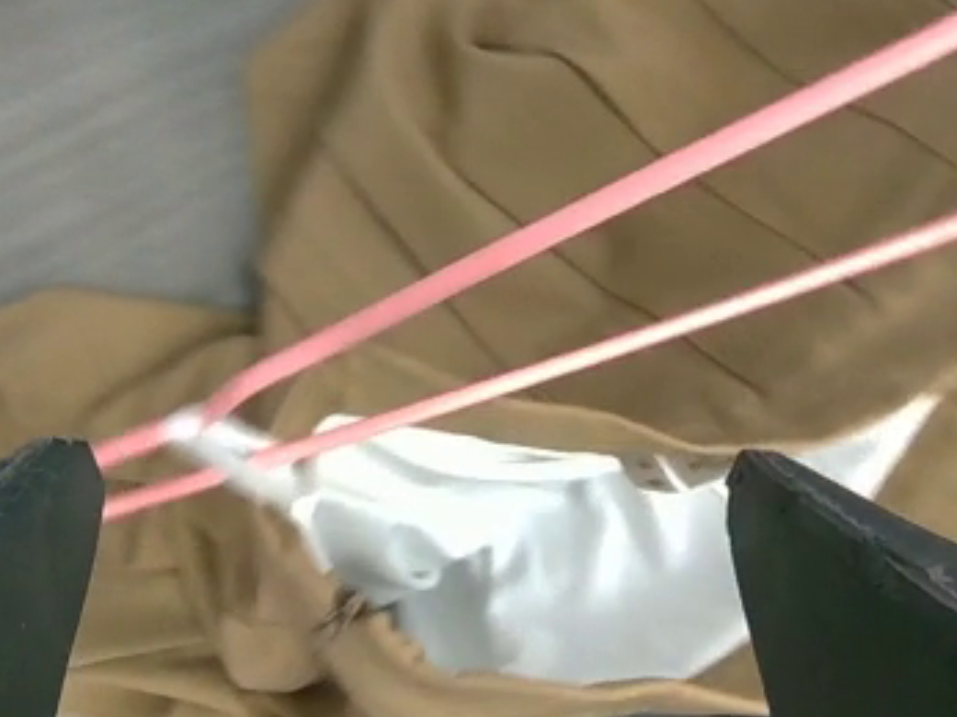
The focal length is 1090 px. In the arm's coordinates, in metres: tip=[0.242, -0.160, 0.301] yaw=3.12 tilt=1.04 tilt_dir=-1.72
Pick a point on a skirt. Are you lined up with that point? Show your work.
Skirt: pixel (517, 23)
Going straight down, the gripper lands at: (266, 486)
Gap right in the picture: about 0.091 m
Gap up in the picture: about 0.179 m
Picture right, in the arm's axes = (cos(yaw), sin(yaw)) = (cos(3.12), sin(3.12)) = (-1.000, 0.022)
Picture up, in the arm's axes = (-sin(yaw), cos(yaw)) = (-0.022, -1.000)
Move = gap right * picture right + gap up * picture up = 0.091 * (-1.000, 0.022) + 0.179 * (-0.022, -1.000) = (-0.095, -0.177) m
New position = tip + move = (0.242, -0.160) + (-0.095, -0.177) = (0.147, -0.337) m
Length of the move = sqrt((-0.095)^2 + (-0.177)^2) = 0.201 m
Lined up (within 0.02 m)? 0.201 >= 0.02, so no
